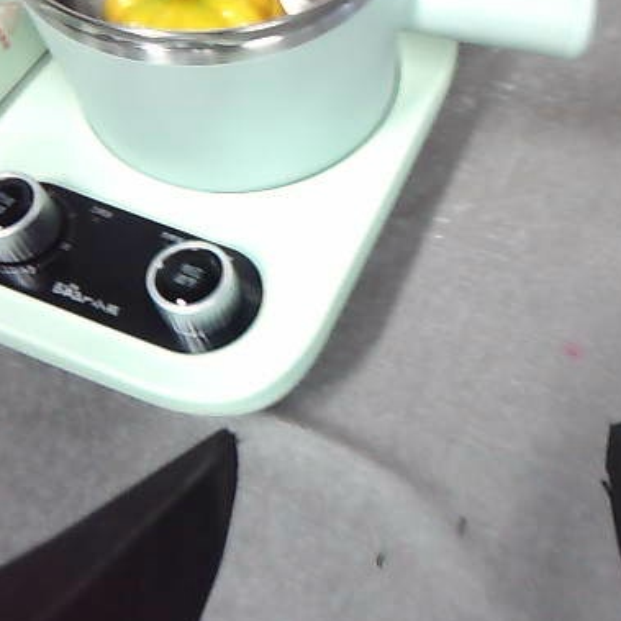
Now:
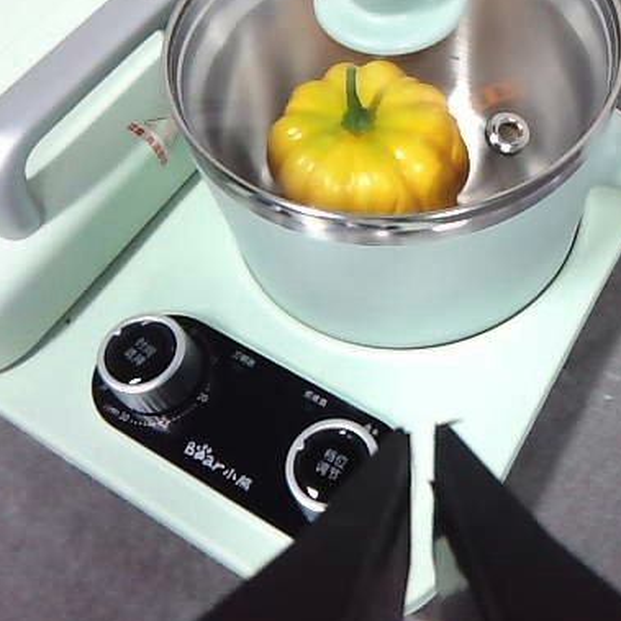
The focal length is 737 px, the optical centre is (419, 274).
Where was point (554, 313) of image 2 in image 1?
[378, 156]
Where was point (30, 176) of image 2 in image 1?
out of view
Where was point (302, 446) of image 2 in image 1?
[161, 265]
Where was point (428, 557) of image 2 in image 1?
[282, 347]
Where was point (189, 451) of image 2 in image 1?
[57, 290]
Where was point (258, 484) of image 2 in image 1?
[126, 310]
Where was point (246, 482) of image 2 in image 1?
[114, 309]
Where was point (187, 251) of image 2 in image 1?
[38, 129]
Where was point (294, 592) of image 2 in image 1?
on the gripper
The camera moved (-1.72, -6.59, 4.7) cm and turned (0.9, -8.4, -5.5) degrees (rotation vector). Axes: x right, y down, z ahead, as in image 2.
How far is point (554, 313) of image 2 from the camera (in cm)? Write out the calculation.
Same point in image 1: (378, 156)
Lens distortion: small
Corrected for the turn = (378, 156) rotated by (-0.9, 8.4, 5.5) degrees = (497, 169)
Parallax in y = 169 - 313 = -144 px
Pixels from centre = 169 - 274 = -105 px
Depth = (focal length · move down - pixels from centre · move ahead) / parallax = (737 · (-6.59) - (-105) · 4.7) / (-144) = (-4856.83 - (-493.5)) / (-144) = -4363.33 / (-144) = 30.3 cm
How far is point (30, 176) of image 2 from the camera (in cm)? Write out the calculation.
Same point in image 1: out of view, so can't triangulate
Depth by eye ≈ 28.8 cm
